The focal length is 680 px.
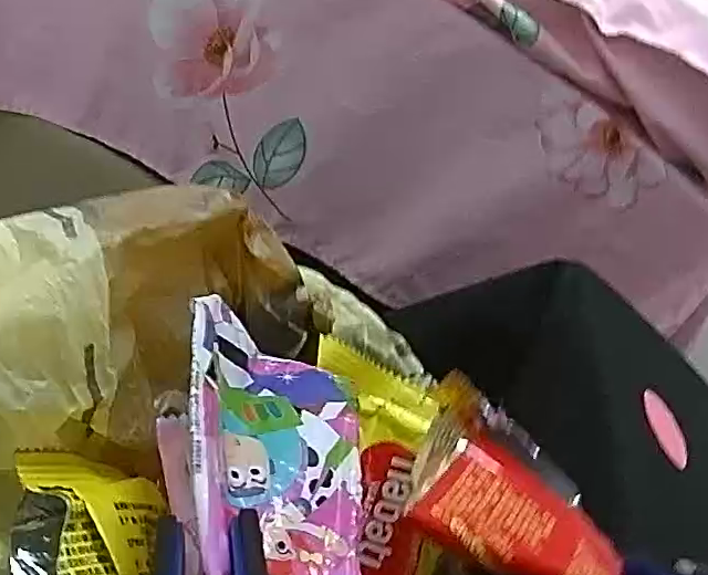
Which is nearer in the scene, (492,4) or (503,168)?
(492,4)

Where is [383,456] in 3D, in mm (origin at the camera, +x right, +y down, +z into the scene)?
(10, 51, 206)

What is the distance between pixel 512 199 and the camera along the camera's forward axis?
0.541 meters

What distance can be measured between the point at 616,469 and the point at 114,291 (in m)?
0.209

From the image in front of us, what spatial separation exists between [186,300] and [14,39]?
511 millimetres

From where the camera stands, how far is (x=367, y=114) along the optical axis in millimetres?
537

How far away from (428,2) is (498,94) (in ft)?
0.283

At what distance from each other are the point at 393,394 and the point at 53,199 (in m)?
0.530

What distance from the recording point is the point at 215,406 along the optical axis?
0.469 ft

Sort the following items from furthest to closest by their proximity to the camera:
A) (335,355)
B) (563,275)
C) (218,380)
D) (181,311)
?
1. (563,275)
2. (335,355)
3. (181,311)
4. (218,380)

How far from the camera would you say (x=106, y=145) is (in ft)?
1.958

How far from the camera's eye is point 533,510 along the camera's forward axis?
0.542 feet

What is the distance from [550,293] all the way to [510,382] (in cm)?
5.9

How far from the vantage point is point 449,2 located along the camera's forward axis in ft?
1.584

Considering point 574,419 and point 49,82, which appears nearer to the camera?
point 574,419

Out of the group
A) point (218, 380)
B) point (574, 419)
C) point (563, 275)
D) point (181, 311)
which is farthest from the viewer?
point (563, 275)

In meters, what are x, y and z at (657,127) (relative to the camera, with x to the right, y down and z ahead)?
(0.242, -0.128, 0.488)

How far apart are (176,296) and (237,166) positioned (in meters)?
0.408

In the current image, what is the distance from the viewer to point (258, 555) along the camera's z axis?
10.1cm

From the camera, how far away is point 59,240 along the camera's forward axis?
0.156 metres

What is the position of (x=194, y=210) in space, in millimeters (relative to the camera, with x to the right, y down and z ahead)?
(-46, -23, 196)

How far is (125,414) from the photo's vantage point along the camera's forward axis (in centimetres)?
16.8

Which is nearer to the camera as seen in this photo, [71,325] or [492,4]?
[71,325]
